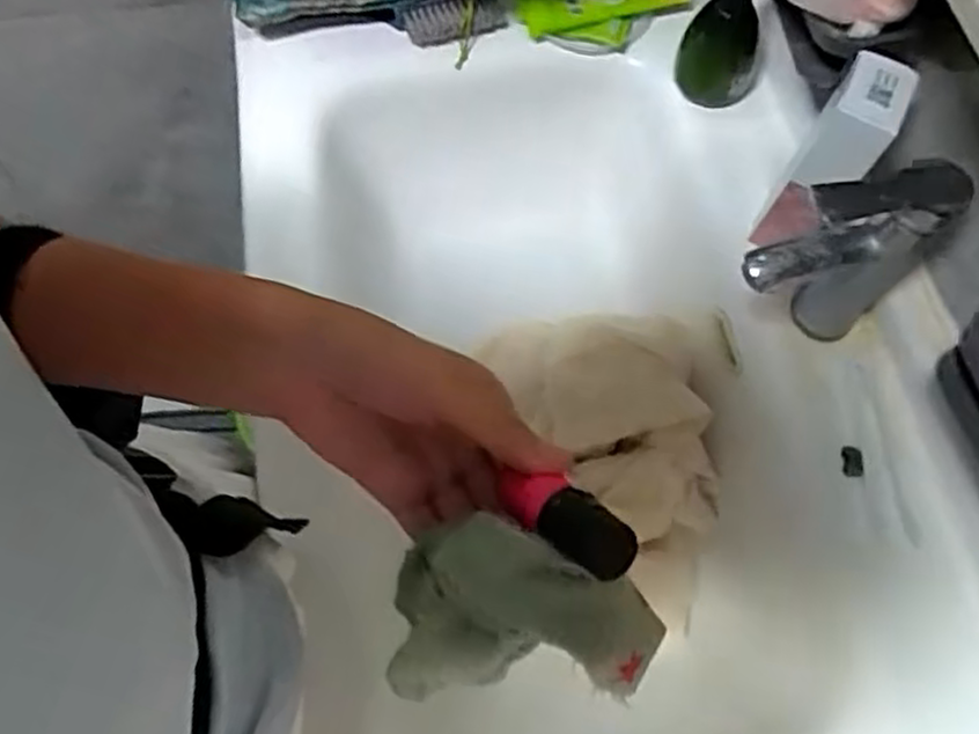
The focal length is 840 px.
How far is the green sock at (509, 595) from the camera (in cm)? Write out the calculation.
Edge pixels: (398, 612), (654, 612)
Physical span ~ 9.7 cm
Span in pixels = 654 - 398 = 256 px
Distance from the camera = focal length * physical span / span in pixels = 840 * 9.7 / 256 = 31.8 cm
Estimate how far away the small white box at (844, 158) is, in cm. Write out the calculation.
Edge pixels: (888, 57), (769, 244)
Physical span ~ 15.9 cm
Span in pixels = sqrt((888 - 769)**2 + (244 - 57)**2) = 222 px
Distance from the camera = focal length * physical span / span in pixels = 840 * 15.9 / 222 = 60.2 cm
